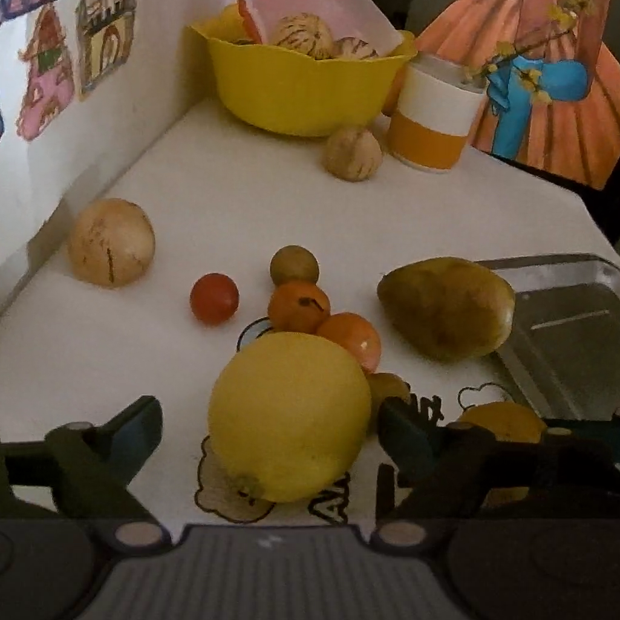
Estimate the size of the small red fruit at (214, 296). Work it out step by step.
Real size ≈ 2.4 cm
Edge pixels: (214, 273), (214, 325)
Size in the image = 325 - 273 = 52 px
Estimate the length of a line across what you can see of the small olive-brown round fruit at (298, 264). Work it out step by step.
Real size ≈ 2.4 cm
Edge pixels: (270, 266), (318, 263)
Size in the image = √((318 - 270)² + (266 - 263)²) = 48 px
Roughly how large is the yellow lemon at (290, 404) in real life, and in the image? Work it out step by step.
Real size ≈ 5.4 cm
Edge pixels: (269, 500), (306, 334)
Size in the image = √((306 - 269)² + (500 - 334)²) = 170 px
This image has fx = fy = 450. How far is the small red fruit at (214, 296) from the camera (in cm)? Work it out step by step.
Distance from the camera = focal length × real size / size in the image = 450 × 2.4 / 52 = 20.8 cm
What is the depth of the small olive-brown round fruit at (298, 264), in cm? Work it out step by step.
Distance from the camera = focal length × real size / size in the image = 450 × 2.4 / 48 = 22.5 cm
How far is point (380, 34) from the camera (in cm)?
37.9
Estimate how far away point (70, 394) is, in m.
0.17
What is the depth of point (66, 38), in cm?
16.6
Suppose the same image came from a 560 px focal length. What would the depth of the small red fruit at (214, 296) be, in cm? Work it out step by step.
Distance from the camera = focal length × real size / size in the image = 560 × 2.4 / 52 = 25.8 cm
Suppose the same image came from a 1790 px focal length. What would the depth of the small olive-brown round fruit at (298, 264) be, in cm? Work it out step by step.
Distance from the camera = focal length × real size / size in the image = 1790 × 2.4 / 48 = 89.5 cm
